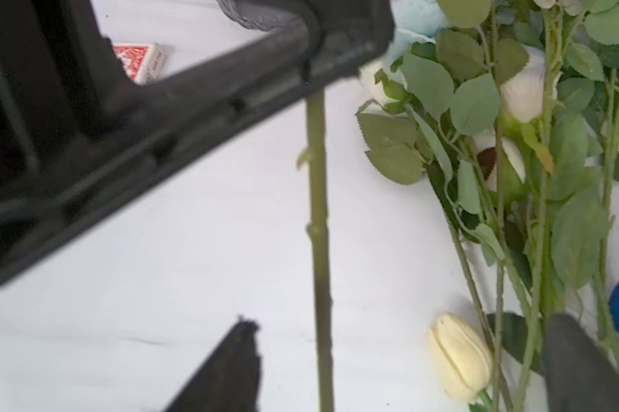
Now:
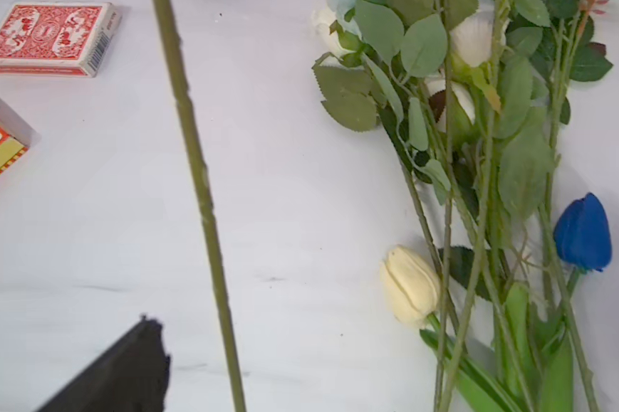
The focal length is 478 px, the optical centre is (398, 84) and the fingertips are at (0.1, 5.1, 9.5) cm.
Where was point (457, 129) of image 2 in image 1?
[507, 188]
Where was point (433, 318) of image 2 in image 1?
[484, 395]
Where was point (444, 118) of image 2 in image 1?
[493, 176]
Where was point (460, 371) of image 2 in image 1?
out of view
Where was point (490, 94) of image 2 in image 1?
[542, 153]
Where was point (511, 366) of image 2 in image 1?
out of view
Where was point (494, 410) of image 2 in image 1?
out of view
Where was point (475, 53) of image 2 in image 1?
[526, 110]
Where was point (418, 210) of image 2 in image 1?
[466, 271]
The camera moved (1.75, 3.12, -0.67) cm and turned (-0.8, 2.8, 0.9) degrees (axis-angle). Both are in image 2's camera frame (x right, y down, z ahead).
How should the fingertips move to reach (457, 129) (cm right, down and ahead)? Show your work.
In image 1: (507, 188)
Lens distortion: small, but non-square pixels can throw off triangulation
Depth by eye ≈ 33.4 cm
Right of the camera ≈ 4.2 cm
Down from the camera ≈ 3.0 cm
From the fingertips = (right, down, depth) − fingertips = (4.2, 3.0, 33.4) − (0.1, 5.1, 9.5) = (4.1, -2.1, 23.9) cm
Between the fingers? no
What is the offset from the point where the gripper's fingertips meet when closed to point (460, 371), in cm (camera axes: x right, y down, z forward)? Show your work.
In image 1: out of view, so can't triangulate
Depth by eye ≈ 26.6 cm
Right of the camera ≈ 3.5 cm
Down from the camera ≈ 15.0 cm
From the fingertips = (right, down, depth) − fingertips = (3.5, 15.0, 26.6) − (0.1, 5.1, 9.5) = (3.4, 9.9, 17.1) cm
Between the fingers? no
